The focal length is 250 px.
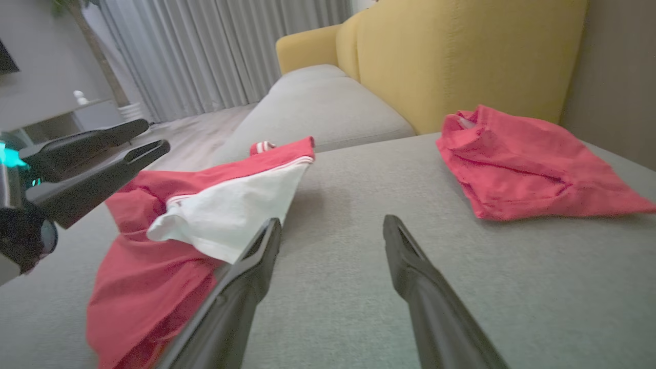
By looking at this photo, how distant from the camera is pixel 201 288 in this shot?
0.20 metres

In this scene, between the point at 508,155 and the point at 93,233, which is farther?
the point at 93,233

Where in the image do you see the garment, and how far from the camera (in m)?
[225,205], 0.229 m

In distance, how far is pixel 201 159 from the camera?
6.024 feet

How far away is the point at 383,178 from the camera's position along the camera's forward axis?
0.32 metres

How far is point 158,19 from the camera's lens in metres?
3.06

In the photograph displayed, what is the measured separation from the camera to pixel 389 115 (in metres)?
0.70

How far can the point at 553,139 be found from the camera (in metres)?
0.27

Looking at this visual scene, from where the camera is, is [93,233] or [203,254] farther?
[93,233]

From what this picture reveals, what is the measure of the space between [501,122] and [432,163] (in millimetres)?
88

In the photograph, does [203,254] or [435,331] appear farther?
[203,254]

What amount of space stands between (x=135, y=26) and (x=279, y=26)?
181.2 centimetres

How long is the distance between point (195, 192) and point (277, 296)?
142 millimetres

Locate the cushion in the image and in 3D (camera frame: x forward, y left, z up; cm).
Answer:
(482, 61), at (50.7, -31.4, 29.3)

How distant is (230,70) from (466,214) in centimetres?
396.2

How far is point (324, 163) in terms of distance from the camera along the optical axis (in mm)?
397

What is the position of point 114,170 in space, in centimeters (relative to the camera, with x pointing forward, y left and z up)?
(16.0, 13.9, 2.2)

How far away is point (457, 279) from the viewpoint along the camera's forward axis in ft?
0.62

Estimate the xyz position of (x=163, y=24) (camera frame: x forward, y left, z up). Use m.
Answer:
(3.092, 2.081, 2.284)
